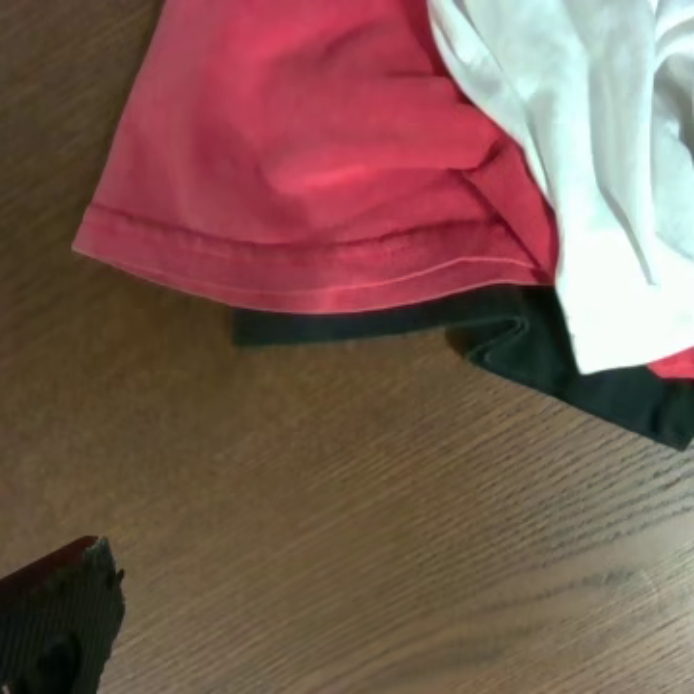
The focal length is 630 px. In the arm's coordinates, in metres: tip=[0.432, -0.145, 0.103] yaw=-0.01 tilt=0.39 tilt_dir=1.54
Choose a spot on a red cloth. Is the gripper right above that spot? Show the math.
Red cloth: at (319, 189)
Going straight down, the gripper lands at: (407, 437)
Error right in the image ≈ -0.029 m
Error up in the image ≈ 0.080 m
Image right, in the arm's axes = (cos(yaw), sin(yaw)) = (cos(-0.01), sin(-0.01)) = (1.000, -0.010)
Image up, in the arm's axes = (-sin(yaw), cos(yaw)) = (0.010, 1.000)
Move = error right · image right + error up · image up = -0.029 · (1.000, -0.010) + 0.080 · (0.010, 1.000) = (-0.028, 0.080) m
Target = tip + move = (0.432, -0.145) + (-0.028, 0.080) = (0.404, -0.065) m
Length of the move = √((-0.028)² + 0.080²) = 0.085 m
Lined up (within 0.02 m)? 0.085 ≥ 0.02, so no
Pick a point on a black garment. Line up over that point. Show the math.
Black garment: at (506, 320)
Going straight down, the gripper lands at: (407, 437)
Error right in the image ≈ 0.030 m
Error up in the image ≈ 0.039 m
Image right, in the arm's axes = (cos(yaw), sin(yaw)) = (cos(-0.01), sin(-0.01)) = (1.000, -0.010)
Image up, in the arm's axes = (-sin(yaw), cos(yaw)) = (0.010, 1.000)
Move = error right · image right + error up · image up = 0.030 · (1.000, -0.010) + 0.039 · (0.010, 1.000) = (0.030, 0.039) m
Target = tip + move = (0.432, -0.145) + (0.030, 0.039) = (0.462, -0.106) m
Length of the move = √(0.030² + 0.039²) = 0.049 m
Lined up to begin with (within 0.02 m)? 0.049 ≥ 0.02, so no
